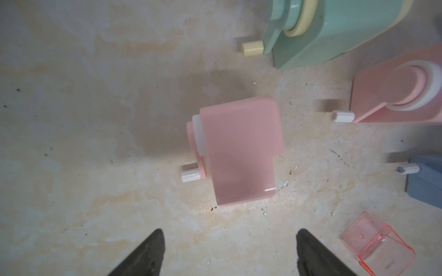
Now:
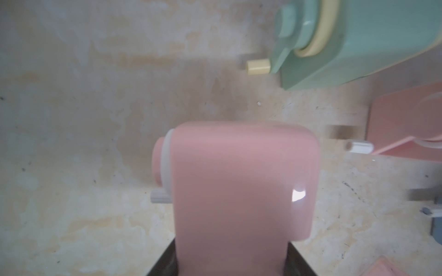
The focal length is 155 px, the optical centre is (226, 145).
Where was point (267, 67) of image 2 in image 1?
[261, 48]
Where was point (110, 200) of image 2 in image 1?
[127, 178]
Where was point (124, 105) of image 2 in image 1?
[133, 91]
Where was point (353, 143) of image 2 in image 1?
[338, 113]
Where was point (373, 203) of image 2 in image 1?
[357, 167]
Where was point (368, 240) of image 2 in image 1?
[352, 199]
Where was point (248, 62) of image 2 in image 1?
[244, 44]
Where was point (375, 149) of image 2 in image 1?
[356, 117]
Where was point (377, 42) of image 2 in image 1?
[350, 21]
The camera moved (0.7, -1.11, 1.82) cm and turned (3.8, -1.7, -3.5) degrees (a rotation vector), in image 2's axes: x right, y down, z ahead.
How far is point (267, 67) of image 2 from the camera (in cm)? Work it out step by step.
Same point in image 1: (261, 48)
Lens distortion: small, but non-square pixels can throw off triangulation
Depth ≈ 13.0 cm
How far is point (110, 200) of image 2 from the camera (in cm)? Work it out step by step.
Same point in image 1: (127, 178)
Lens distortion: small
Corrected for the turn = (127, 178) rotated by (-3.8, 1.7, 3.5) degrees = (130, 182)
Shift in x = 130 - 110 = 20 px
Pixels from centre = 130 - 226 = -96 px
Depth = (focal length * move right - pixels from centre * move ahead) / shift = (155 * 0.7 - (-96) * 1.82) / 20 = (108.5 - (-174.72)) / 20 = 283.22 / 20 = 14.2 cm
